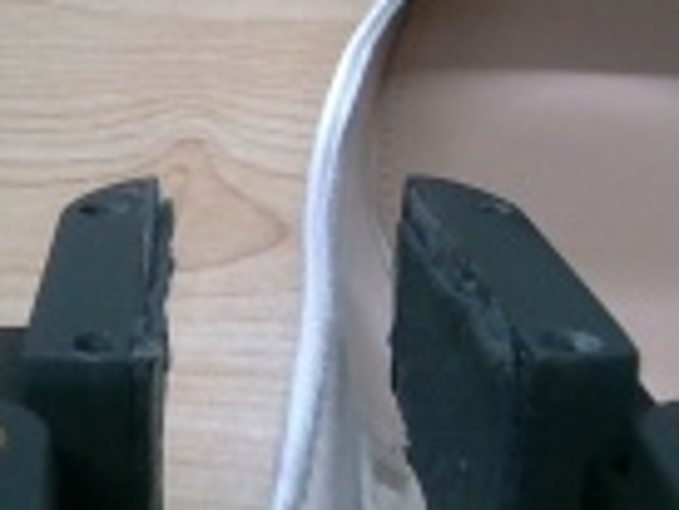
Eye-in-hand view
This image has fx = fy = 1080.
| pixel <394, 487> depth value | 0.162 m |
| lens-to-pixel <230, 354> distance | 0.178 m |
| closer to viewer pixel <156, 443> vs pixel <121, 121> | pixel <156, 443> |
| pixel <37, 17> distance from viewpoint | 0.213 m |
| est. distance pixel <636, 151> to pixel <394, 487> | 0.064 m |
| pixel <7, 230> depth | 0.195 m |
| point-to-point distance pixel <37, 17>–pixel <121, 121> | 0.034 m |
